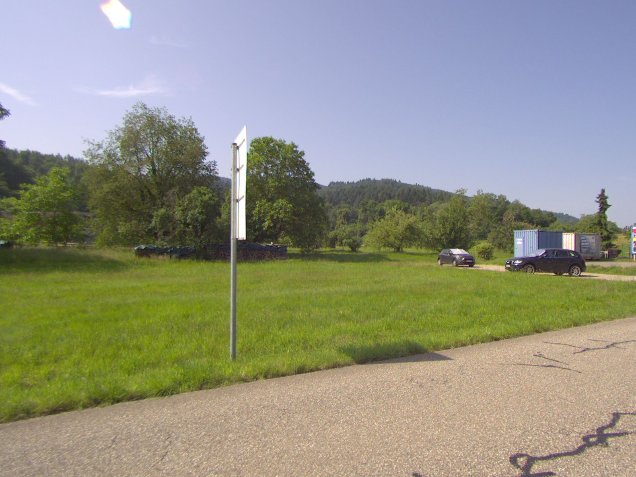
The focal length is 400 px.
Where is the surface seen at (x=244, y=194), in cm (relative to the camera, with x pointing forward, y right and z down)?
(4346, -787, -454)

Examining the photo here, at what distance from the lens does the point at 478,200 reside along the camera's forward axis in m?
56.2

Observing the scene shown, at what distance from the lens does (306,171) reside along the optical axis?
140ft

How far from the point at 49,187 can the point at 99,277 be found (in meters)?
23.8

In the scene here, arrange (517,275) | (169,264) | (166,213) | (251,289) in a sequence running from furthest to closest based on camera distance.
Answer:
(166,213) → (169,264) → (517,275) → (251,289)

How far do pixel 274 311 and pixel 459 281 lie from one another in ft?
30.7

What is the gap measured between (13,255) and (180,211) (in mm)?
11448

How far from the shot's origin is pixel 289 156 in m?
42.3

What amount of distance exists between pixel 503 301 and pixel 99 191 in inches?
1540

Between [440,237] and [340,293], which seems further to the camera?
[440,237]

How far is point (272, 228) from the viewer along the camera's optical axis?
141ft

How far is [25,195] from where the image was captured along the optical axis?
3658 centimetres

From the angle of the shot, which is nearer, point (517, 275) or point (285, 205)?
point (517, 275)

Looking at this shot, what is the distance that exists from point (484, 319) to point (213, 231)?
93.0 ft

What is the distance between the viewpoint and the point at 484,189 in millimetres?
56038

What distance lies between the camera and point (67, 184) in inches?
1492

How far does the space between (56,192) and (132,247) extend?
10.5m

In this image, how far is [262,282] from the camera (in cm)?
1686

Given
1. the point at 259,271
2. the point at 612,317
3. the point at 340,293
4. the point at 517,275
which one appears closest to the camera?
the point at 612,317

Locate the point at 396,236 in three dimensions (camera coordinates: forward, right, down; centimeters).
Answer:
(4761, 957, -27)

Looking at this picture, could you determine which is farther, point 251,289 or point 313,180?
point 313,180

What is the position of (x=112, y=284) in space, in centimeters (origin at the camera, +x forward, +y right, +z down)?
(1594, -798, 172)

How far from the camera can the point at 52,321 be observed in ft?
28.3
